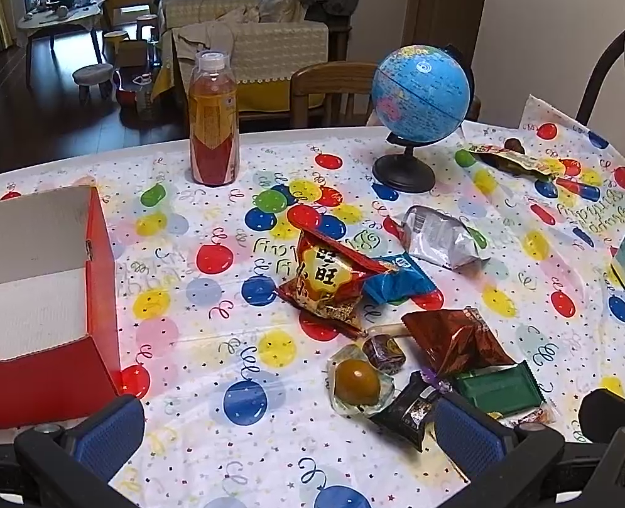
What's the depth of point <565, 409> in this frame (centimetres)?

41.4cm

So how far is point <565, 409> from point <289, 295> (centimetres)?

31.9cm

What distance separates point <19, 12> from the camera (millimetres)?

3651mm

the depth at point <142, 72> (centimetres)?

271.1cm

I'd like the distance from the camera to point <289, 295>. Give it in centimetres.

50.0cm

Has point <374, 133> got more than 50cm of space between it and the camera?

yes

